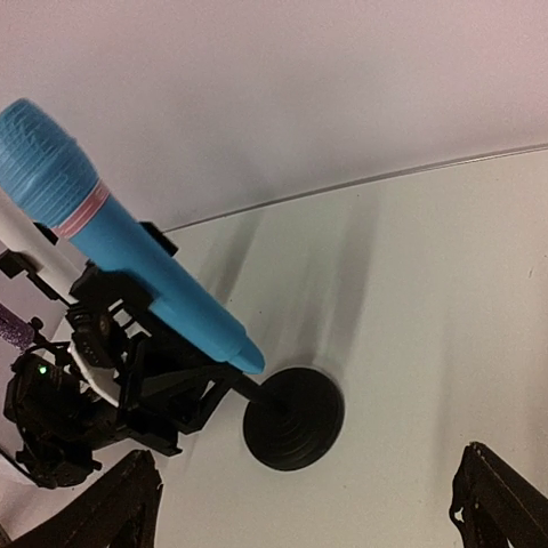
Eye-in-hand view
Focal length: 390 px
The left/right displacement of the microphone relative to the tool tip is 9.4cm left.
The microphone lies ahead of the gripper tips, along the gripper axis, by 11.6cm.
In tool coordinates, the vertical delta from the gripper's pointing axis to the microphone is 1.7cm up.
